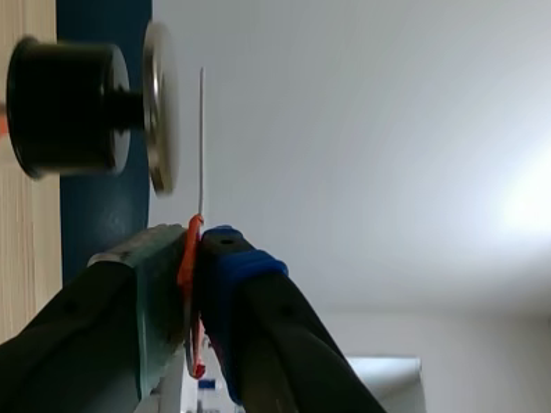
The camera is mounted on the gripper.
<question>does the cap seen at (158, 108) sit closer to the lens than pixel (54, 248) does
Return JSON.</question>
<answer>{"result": true}</answer>
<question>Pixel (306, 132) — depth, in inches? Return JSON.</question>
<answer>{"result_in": 56.8}</answer>
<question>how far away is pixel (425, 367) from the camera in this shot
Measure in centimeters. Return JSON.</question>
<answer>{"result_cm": 250.3}</answer>
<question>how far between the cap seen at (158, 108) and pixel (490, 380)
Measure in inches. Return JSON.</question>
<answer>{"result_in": 105.8}</answer>
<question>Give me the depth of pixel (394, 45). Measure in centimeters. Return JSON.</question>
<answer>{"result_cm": 119.8}</answer>
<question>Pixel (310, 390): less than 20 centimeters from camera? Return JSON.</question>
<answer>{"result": true}</answer>
